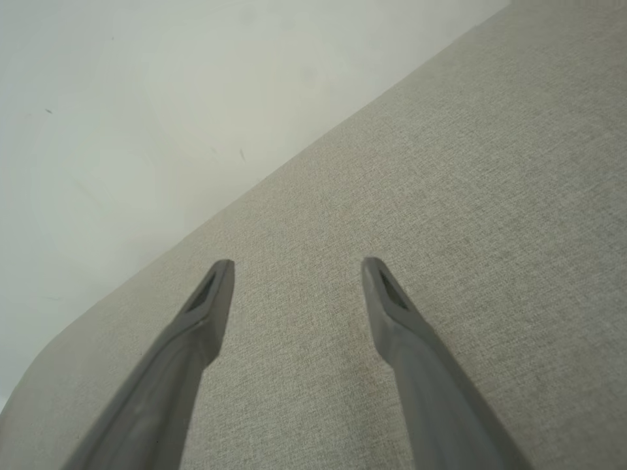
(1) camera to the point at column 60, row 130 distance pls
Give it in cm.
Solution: 52.7 cm
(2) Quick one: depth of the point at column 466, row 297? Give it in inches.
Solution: 6.2 in
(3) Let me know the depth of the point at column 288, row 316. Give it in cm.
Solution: 21.6 cm
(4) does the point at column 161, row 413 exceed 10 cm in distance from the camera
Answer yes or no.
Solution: no
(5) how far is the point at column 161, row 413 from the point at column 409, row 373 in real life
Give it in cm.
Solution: 5.4 cm
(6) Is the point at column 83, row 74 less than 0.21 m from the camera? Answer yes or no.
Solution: no
